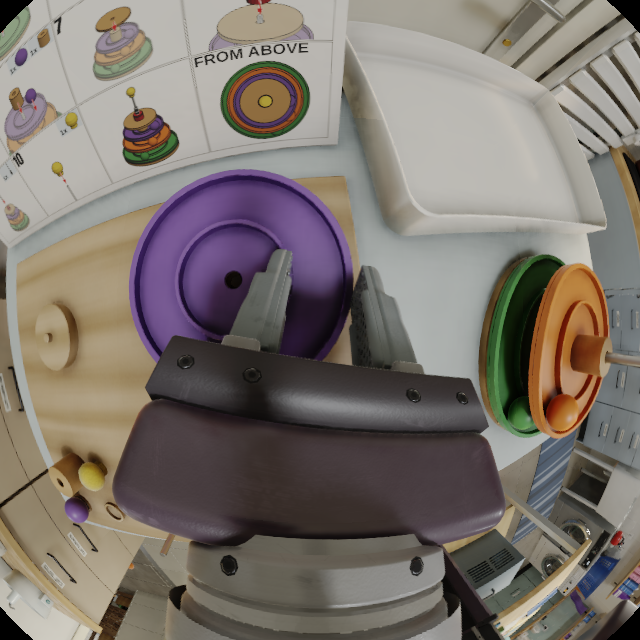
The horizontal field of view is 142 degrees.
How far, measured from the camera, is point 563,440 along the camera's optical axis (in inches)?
50.79

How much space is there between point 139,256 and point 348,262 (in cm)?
14.0

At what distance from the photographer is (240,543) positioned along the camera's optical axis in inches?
1.29

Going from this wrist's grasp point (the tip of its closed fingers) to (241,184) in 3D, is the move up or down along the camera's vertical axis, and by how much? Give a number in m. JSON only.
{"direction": "up", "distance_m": 0.067}

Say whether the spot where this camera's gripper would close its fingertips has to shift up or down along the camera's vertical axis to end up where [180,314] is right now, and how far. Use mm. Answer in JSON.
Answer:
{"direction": "down", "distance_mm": 21}

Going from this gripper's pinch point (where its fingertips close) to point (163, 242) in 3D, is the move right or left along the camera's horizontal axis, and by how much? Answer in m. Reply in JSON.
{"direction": "left", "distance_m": 0.108}

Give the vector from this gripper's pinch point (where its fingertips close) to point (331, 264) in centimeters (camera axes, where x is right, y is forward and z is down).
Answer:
(0.6, 1.1, -1.1)

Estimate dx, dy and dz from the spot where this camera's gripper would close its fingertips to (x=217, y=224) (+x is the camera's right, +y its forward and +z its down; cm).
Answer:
(-6.6, -0.6, -3.5)

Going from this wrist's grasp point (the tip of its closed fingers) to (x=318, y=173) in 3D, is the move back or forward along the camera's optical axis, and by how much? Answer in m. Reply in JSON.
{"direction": "forward", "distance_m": 0.043}

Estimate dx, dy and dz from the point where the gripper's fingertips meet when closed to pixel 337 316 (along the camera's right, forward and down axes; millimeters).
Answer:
(9, 11, 23)

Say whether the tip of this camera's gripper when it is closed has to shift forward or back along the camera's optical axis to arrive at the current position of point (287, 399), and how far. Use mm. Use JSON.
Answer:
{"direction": "back", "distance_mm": 93}

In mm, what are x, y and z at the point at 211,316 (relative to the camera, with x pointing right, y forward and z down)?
(-69, 155, -2)

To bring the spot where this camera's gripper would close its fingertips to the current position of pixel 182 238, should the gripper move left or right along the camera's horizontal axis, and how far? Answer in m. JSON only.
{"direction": "left", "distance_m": 0.093}

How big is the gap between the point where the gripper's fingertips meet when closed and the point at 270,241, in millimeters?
42

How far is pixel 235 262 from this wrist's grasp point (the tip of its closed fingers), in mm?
57

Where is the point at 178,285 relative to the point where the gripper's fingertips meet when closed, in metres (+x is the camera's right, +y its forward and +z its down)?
(-0.090, -0.007, 0.003)

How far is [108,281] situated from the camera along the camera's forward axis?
0.555 feet

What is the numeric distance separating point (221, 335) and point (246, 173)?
0.11 metres

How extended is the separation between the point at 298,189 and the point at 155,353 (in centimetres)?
14.0

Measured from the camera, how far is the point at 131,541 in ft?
1.95
